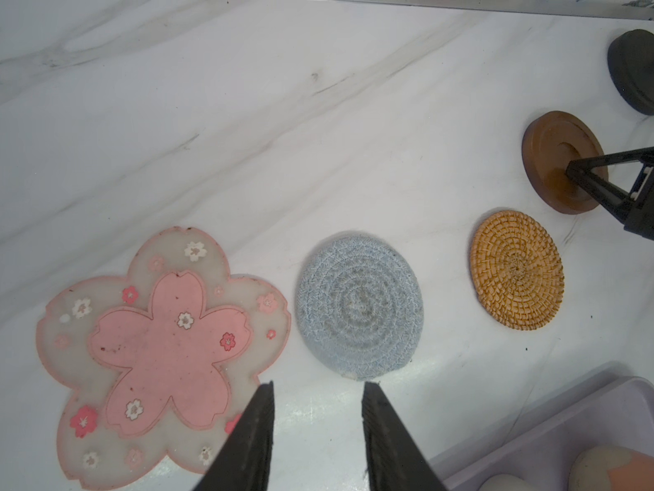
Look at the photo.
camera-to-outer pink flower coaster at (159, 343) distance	186 mm.
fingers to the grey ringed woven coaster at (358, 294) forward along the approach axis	119 mm.
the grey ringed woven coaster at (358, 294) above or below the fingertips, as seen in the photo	Above.
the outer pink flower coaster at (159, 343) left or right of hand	Left.
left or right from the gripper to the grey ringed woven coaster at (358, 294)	Right.
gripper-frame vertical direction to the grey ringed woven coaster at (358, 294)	Down.
